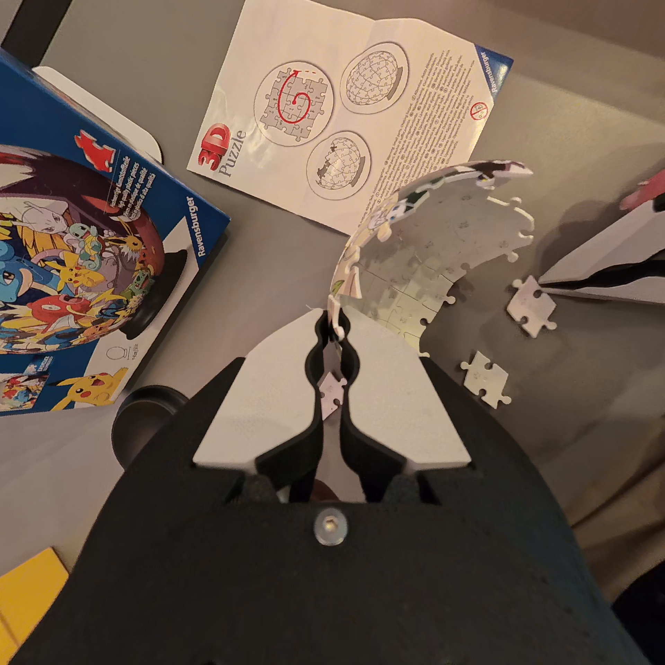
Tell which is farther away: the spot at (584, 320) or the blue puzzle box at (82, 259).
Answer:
spot at (584, 320)
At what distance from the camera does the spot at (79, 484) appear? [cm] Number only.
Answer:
27.0
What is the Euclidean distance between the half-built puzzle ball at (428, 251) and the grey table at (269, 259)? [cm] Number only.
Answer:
12.2
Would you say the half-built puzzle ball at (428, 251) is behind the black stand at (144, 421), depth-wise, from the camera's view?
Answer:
no
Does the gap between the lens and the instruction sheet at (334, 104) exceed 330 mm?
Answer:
no
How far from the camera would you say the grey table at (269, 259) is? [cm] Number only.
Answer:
22.8
